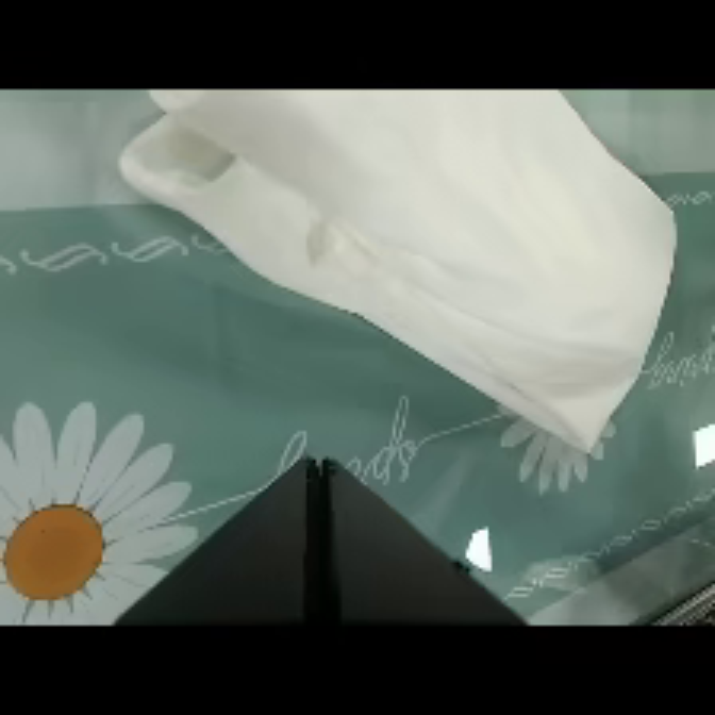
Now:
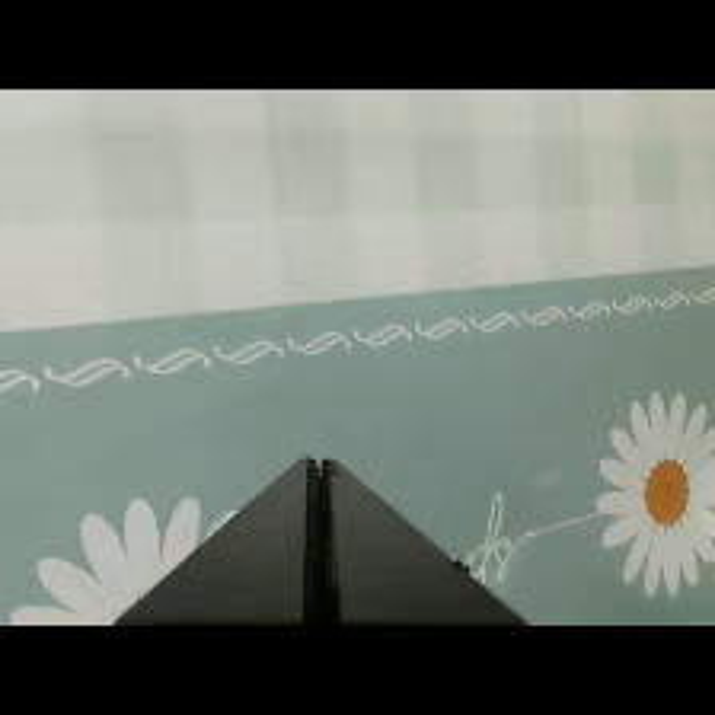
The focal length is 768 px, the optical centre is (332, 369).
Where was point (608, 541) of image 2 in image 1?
[506, 441]
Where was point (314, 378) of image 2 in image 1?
[218, 278]
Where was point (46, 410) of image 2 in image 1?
out of view
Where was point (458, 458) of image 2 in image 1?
[364, 361]
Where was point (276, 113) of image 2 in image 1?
out of view
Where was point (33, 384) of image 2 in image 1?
out of view
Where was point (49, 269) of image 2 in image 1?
out of view
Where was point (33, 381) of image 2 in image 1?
out of view
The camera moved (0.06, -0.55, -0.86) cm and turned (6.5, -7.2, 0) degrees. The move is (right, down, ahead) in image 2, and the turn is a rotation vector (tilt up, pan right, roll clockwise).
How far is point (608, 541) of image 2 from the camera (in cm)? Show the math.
Match in image 1: (506, 441)
Lens distortion: small
Without the rotation = (506, 441) rotated by (-6.5, 7.2, 0) degrees = (615, 535)
Disparity in x = 615 - 608 = 7 px, too small to triangulate
Depth by eye ~ 43.2 cm
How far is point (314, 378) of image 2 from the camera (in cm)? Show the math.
Match in image 1: (218, 278)
Lens distortion: small
Without the rotation = (218, 278) rotated by (-6.5, 7.2, 0) degrees = (316, 366)
Disparity in y = 366 - 378 = -12 px
Pixels from centre = 366 - 369 = -3 px
Depth = (focal length * move down - pixels from centre * move ahead) / disparity = (768 * (-0.55) - (-3) * (-0.86)) / (-12) = (-422.4 - 2.58) / (-12) = -424.98 / (-12) = 35.4 cm
